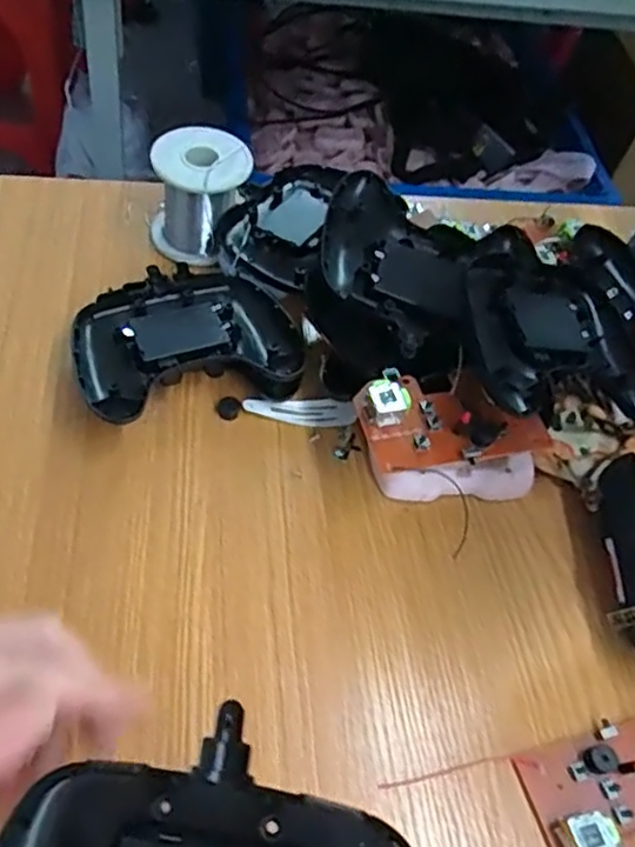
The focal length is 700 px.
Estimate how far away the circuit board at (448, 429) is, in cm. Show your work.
Endpoints: (365, 445), (542, 422)
True size: about 9.0 cm
Apparent size = sqrt((542 - 365)^2 + (445 - 422)^2) = 178 px
Depth = focal length * true size / apparent size = 700 * 9.0 / 178 = 35.4 cm
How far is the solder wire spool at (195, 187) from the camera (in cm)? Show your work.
Endpoints: (201, 125), (201, 266)
True size: about 9.4 cm
Apparent size = 266 - 125 = 141 px
Depth = focal length * true size / apparent size = 700 * 9.4 / 141 = 46.7 cm
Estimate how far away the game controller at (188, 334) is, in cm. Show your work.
Endpoints: (73, 366), (300, 331)
True size: about 13.4 cm
Apparent size = sqrt((300 - 73)^2 + (366 - 331)^2) = 230 px
Depth = focal length * true size / apparent size = 700 * 13.4 / 230 = 40.8 cm
